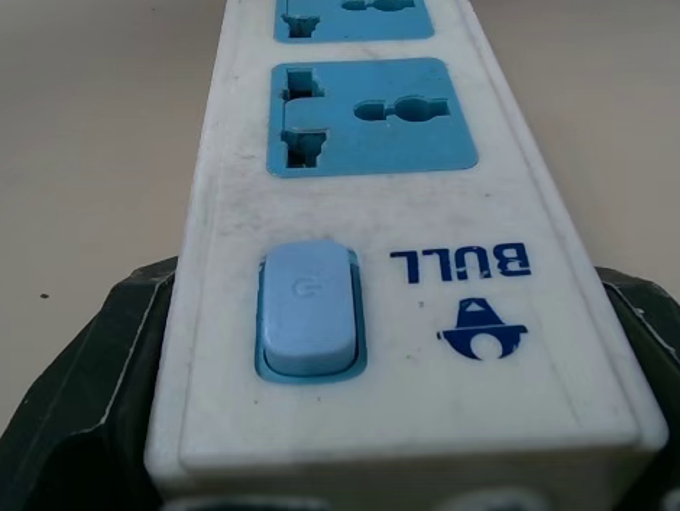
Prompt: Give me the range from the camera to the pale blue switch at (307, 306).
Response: It's roughly 2.6 in from the lens.

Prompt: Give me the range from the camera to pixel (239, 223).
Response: It's roughly 3.0 in from the lens.

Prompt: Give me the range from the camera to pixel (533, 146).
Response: It's roughly 3.5 in from the lens.

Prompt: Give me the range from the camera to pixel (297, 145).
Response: It's roughly 3.6 in from the lens.

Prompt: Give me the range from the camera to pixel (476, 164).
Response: It's roughly 3.3 in from the lens.

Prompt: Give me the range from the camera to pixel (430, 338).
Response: It's roughly 2.6 in from the lens.

